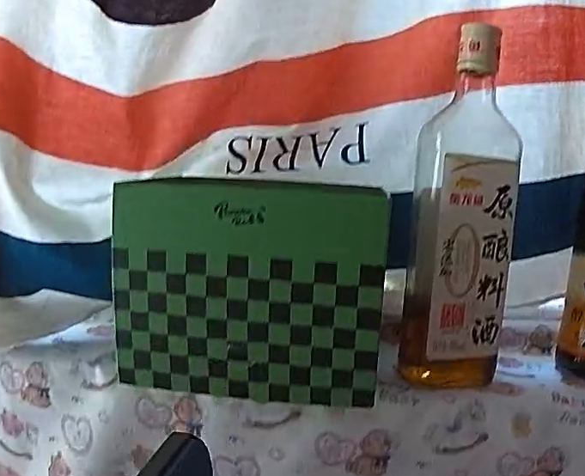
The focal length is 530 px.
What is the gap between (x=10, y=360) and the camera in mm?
377

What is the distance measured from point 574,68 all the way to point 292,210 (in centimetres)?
25.7

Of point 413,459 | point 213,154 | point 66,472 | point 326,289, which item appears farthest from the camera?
point 213,154

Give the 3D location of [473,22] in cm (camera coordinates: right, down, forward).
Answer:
(12.9, -16.8, 36.4)

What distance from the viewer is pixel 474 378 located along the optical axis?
0.351m

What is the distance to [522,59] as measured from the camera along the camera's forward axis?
0.361 m

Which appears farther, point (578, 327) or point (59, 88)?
point (59, 88)

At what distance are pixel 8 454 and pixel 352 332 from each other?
32.7 centimetres

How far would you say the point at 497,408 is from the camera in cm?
33.0

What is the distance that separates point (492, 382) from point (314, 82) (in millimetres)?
275

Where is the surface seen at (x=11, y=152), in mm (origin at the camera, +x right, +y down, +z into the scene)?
(-219, -67, 361)

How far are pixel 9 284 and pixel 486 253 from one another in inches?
14.91

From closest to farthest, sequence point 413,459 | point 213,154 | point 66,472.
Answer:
1. point 413,459
2. point 66,472
3. point 213,154

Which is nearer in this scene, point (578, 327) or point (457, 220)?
point (457, 220)

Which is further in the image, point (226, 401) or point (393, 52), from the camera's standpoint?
point (393, 52)

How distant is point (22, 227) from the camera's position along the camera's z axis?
1.220ft

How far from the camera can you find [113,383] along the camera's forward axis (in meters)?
0.361

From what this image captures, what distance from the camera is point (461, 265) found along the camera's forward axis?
0.336 m

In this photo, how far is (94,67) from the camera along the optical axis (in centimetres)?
40.9

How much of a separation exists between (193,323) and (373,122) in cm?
20.4

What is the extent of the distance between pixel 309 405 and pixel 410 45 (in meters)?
0.278

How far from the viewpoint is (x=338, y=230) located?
12.02 inches

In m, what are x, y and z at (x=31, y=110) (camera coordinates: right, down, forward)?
(-0.214, -0.102, 0.379)
